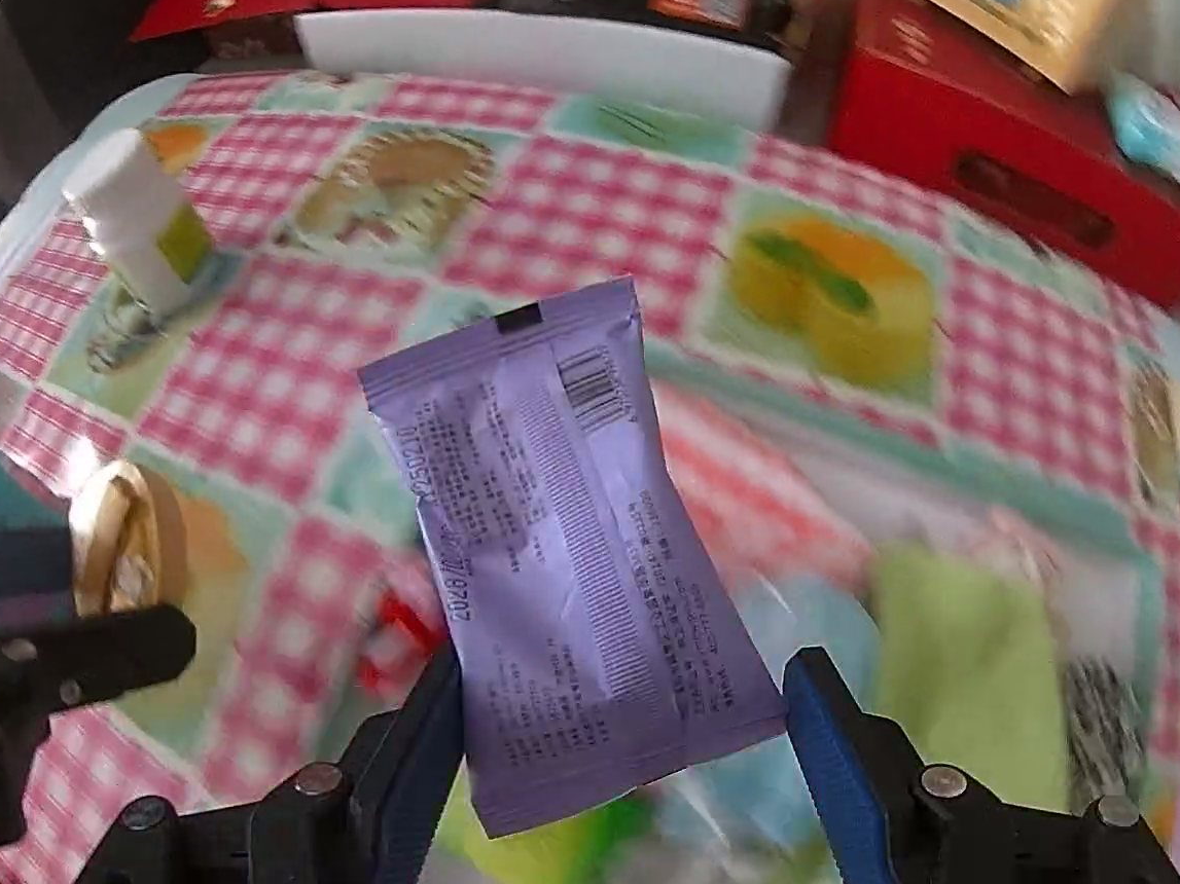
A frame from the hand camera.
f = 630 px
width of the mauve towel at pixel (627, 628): No mauve towel in view.
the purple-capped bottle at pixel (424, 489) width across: Not in frame.
